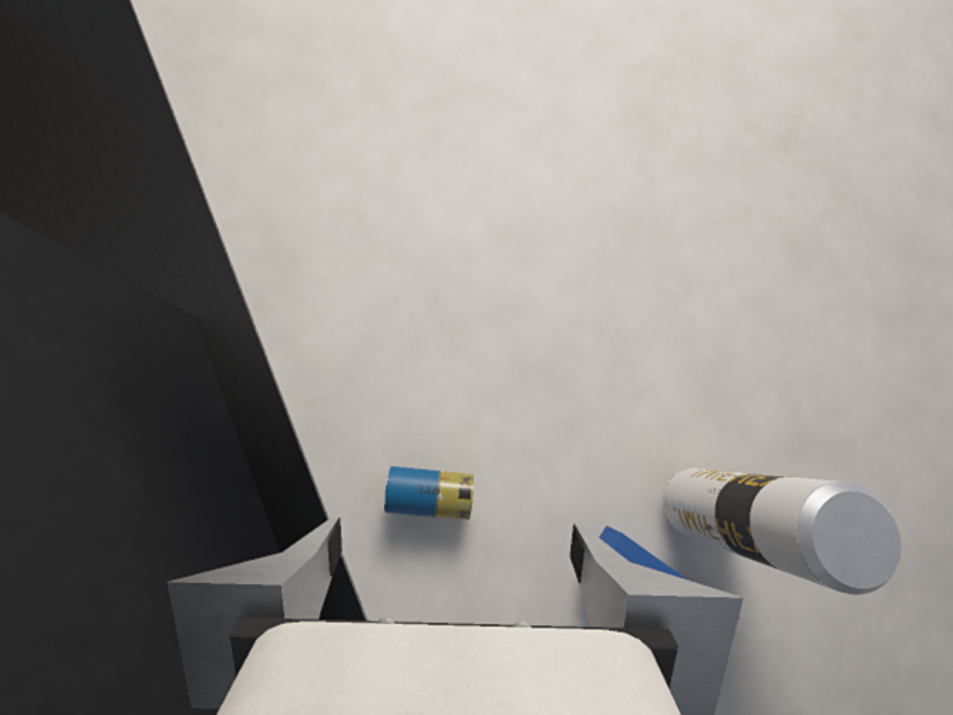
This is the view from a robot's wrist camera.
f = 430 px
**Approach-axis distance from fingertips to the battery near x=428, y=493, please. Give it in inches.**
4.8 in.

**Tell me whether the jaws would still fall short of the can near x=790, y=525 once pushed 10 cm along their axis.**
No.

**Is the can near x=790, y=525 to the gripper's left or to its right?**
Right.

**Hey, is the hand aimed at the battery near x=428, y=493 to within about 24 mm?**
No.

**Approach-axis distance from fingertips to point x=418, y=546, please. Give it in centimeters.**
13.3 cm.

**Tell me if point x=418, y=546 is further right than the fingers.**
No.

